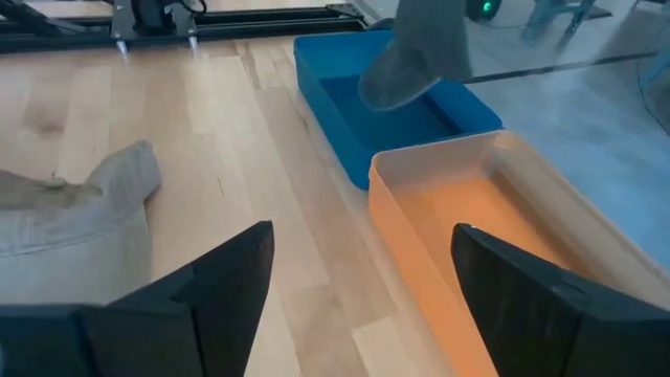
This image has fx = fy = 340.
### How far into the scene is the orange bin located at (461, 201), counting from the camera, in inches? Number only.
15.5

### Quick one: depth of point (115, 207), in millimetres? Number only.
279

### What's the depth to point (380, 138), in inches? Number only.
18.1

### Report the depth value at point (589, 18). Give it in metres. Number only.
3.447

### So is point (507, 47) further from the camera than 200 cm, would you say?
yes

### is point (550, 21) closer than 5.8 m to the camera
yes

